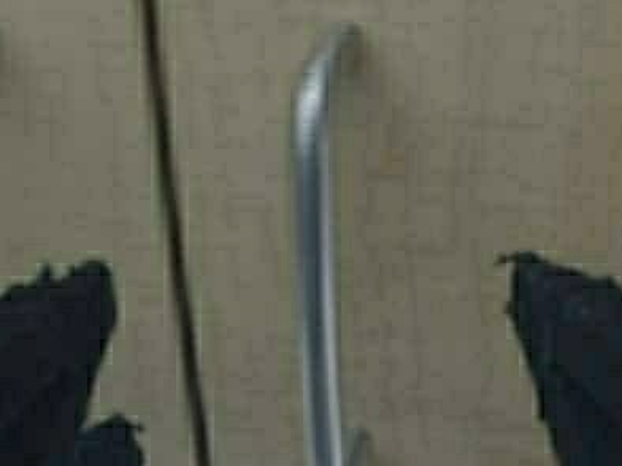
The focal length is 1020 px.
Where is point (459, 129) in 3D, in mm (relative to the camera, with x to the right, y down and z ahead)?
(28, -20, 192)

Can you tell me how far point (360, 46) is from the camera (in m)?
0.19

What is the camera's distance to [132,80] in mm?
204

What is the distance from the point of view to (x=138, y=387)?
9.65 inches

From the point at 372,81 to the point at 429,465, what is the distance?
9.6cm

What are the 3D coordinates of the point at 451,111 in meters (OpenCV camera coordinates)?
(0.026, -0.023, 0.190)

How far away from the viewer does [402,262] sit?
0.21m

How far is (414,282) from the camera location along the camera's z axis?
0.21m

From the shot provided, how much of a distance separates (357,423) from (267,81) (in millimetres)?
86

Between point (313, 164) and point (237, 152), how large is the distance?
0.132 feet

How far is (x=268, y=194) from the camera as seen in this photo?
0.681ft

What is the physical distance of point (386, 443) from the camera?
0.24 meters

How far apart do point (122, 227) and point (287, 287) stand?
38 millimetres

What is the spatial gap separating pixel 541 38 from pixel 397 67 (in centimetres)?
2.7

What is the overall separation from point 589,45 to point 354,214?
57 mm

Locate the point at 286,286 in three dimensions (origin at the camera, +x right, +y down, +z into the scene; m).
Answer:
(-0.005, 0.011, 0.218)

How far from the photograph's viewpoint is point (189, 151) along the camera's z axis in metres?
0.21

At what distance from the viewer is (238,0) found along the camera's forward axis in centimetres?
18.8
